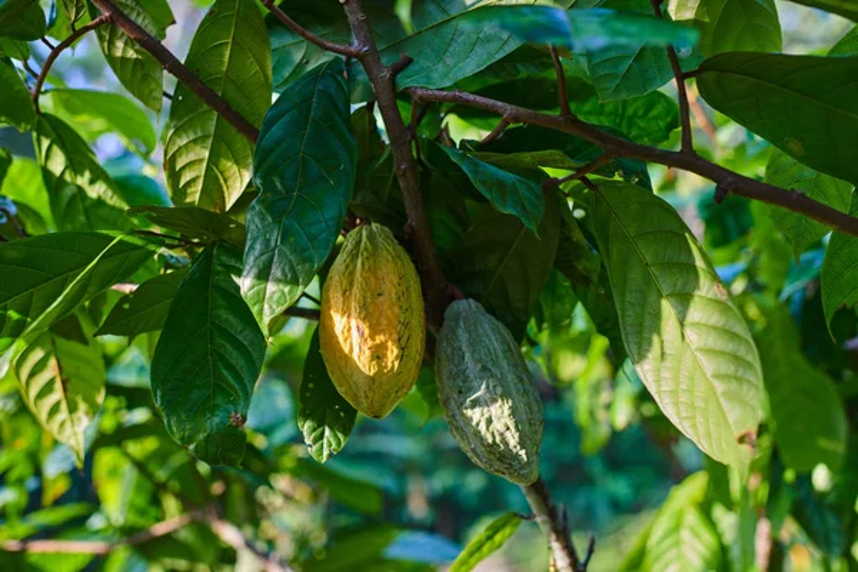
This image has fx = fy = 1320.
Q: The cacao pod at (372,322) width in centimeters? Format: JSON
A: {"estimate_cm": 8.9}
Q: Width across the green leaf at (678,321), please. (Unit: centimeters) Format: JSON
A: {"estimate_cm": 9.6}
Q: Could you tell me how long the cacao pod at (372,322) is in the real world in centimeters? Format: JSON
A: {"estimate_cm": 16.1}
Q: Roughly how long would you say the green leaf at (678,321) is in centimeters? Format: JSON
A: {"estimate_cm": 25.9}
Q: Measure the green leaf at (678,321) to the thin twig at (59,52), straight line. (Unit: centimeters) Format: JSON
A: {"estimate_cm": 64.8}
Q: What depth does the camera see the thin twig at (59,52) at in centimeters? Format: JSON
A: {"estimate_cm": 128.4}
